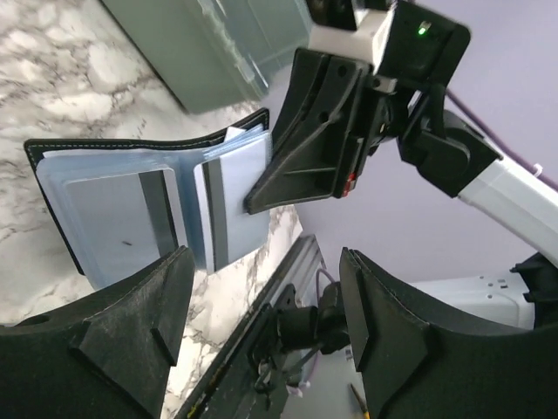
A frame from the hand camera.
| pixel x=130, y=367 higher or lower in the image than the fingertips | lower |
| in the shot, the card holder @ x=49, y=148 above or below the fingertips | above |
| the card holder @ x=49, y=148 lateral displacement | left 11 cm |
